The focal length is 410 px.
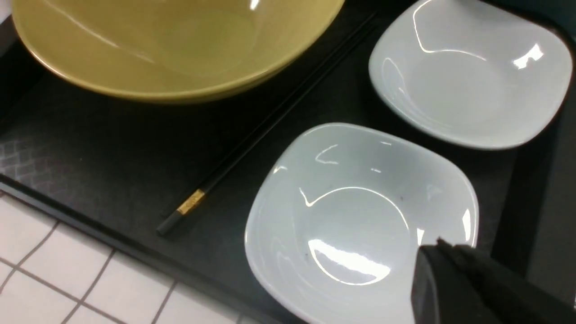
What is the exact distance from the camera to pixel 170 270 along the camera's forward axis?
25.6cm

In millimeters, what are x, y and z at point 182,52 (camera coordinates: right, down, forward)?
(-95, -97, 341)

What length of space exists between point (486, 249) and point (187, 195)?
7.84 inches

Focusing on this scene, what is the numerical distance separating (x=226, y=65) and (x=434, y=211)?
19.7 centimetres

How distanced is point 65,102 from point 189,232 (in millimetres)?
158

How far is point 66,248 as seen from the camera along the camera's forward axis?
0.889 ft

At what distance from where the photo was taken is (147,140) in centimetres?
30.6

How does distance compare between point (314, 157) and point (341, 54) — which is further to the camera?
point (341, 54)

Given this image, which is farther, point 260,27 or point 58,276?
point 260,27

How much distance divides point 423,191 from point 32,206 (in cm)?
26.5

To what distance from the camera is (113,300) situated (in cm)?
25.4

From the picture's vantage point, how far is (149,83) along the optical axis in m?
0.296

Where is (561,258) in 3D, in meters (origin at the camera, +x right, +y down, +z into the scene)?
(0.148, 0.050, 0.229)

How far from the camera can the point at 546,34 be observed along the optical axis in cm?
30.0

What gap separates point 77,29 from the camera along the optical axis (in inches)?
11.45

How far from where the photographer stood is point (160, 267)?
25.6 centimetres

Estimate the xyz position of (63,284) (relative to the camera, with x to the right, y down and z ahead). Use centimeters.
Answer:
(-14.8, 7.3, 26.0)

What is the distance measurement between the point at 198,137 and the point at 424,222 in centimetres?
17.1

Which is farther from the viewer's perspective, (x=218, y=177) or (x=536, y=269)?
(x=218, y=177)

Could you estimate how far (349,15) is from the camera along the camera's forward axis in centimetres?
35.5

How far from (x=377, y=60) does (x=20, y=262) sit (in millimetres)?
278
